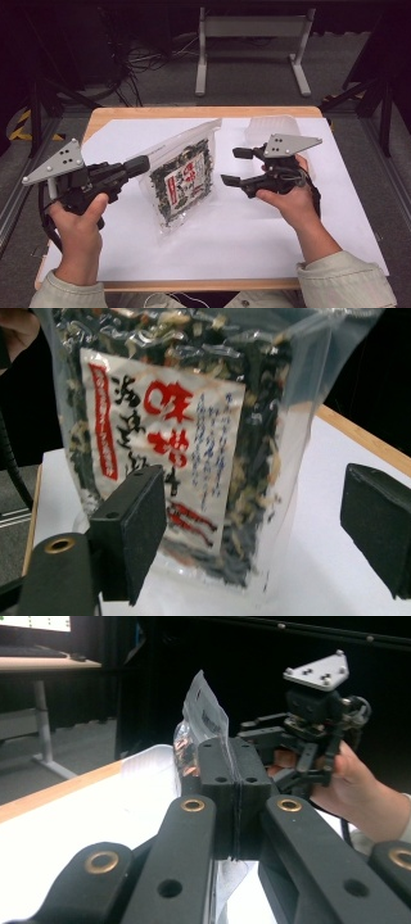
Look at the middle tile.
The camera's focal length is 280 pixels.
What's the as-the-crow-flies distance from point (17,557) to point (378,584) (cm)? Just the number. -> 131.1
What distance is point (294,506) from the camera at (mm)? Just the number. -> 325
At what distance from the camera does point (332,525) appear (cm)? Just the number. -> 33.4
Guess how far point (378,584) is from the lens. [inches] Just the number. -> 10.6
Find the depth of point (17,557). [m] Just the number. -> 1.169
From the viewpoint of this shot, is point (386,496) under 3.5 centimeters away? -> nope
